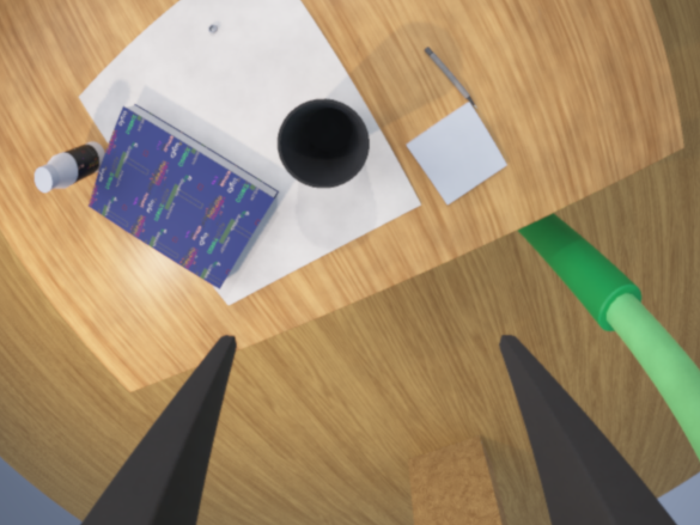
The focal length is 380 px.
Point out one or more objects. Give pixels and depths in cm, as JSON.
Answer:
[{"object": "book", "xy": [178, 195], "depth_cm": 40.8}, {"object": "cup", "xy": [323, 144], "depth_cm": 40.5}, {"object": "pen", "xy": [449, 74], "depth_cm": 36.6}, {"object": "tile", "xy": [457, 153], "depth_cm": 40.8}, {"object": "bottle", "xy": [70, 166], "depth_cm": 34.2}]

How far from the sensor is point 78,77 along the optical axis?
14.10 inches

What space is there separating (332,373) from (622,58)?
1.415 metres

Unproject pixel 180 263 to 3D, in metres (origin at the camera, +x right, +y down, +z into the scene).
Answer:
(-0.216, 0.001, 0.450)

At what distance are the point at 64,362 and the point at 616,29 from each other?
234.9 centimetres

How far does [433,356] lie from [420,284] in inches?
13.78

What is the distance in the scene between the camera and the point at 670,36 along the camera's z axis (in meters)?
0.828

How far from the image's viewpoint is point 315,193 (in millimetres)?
436

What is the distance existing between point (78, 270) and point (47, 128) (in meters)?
0.227

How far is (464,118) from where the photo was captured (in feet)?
1.278

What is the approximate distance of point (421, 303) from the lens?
1.330 m

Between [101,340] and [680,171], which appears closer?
[101,340]

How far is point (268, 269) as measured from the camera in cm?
48.4

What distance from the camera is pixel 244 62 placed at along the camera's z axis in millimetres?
364

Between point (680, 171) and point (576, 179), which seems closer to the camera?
point (576, 179)

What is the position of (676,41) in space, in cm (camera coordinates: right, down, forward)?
(117.7, -79.3, 83.1)

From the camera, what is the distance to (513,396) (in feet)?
5.160
